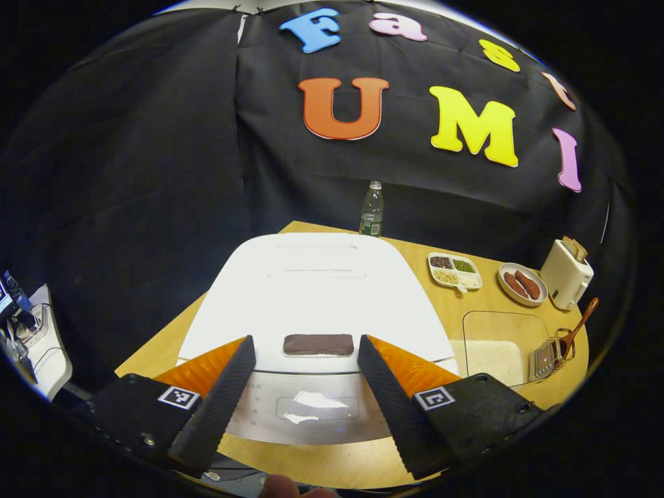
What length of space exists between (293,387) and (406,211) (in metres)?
0.672

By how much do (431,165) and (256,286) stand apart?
0.650m

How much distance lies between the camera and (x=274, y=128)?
0.649m

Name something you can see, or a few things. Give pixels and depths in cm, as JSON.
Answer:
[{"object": "rice cooker", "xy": [317, 290], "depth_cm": 21.9}]

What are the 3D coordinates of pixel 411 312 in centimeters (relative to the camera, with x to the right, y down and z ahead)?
(7.6, 6.8, 19.1)

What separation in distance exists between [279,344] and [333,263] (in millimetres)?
128

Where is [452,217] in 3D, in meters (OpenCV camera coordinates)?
(0.406, -0.120, 0.652)

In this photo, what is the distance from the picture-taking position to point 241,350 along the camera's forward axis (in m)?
0.119

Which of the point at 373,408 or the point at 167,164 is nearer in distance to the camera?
the point at 373,408

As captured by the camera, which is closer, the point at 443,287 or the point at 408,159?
the point at 443,287

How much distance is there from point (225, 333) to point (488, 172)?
0.814 meters

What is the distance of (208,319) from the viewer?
167mm

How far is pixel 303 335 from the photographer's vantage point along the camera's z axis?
0.166m

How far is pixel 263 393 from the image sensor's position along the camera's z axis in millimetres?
115

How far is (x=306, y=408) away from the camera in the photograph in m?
0.110

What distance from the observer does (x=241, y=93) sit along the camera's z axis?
22.94 inches

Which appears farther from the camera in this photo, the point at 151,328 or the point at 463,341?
the point at 151,328

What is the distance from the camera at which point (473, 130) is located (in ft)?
1.645
